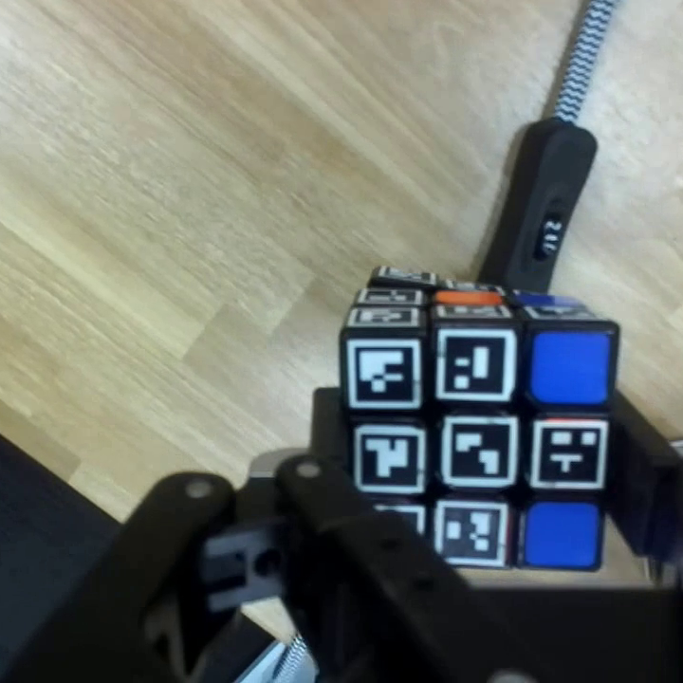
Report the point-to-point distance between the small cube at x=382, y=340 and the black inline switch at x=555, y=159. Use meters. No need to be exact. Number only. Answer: 0.09
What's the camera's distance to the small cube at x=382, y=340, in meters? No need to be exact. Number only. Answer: 0.14
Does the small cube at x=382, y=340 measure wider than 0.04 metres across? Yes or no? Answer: No
